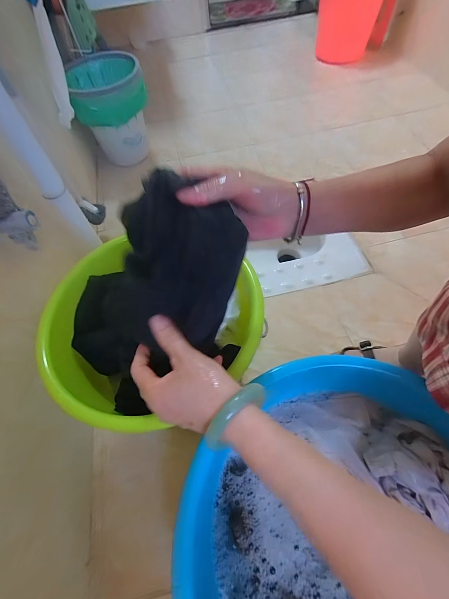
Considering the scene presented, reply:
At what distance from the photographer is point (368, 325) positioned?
675 millimetres

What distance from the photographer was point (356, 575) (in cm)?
15.8

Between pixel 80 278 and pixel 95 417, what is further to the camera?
pixel 80 278

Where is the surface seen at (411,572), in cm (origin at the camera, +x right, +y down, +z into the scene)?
(10.2, 15.0, 14.8)

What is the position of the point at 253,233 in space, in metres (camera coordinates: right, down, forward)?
(0.030, -0.070, 0.286)

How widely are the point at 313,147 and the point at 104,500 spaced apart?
1.242 meters

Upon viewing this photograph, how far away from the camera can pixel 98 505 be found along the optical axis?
50.1 centimetres

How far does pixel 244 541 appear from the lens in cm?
42.4

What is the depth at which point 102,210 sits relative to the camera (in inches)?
32.29

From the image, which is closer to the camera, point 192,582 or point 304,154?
point 192,582

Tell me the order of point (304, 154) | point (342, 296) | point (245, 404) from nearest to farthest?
1. point (245, 404)
2. point (342, 296)
3. point (304, 154)

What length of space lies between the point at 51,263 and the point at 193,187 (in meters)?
0.553

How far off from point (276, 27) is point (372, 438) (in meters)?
2.250

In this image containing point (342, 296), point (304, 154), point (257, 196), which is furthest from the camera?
point (304, 154)

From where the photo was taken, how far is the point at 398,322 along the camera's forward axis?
2.202ft

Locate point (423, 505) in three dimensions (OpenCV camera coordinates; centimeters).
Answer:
(31.0, 31.9, 42.1)

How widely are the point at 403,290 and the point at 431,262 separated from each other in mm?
124

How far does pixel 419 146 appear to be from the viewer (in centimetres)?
105.3

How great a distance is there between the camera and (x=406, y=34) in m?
1.307

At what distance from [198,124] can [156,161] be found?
0.997ft

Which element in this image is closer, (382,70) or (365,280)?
(365,280)

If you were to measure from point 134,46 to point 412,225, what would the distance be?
1987 mm

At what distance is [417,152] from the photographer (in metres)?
1.058
